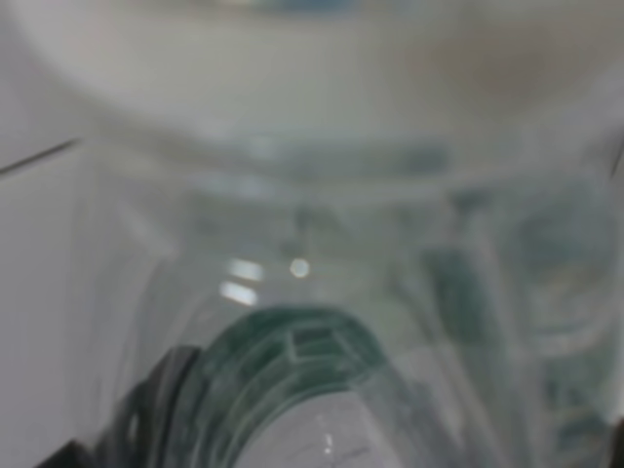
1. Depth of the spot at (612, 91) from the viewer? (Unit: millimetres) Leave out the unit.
257
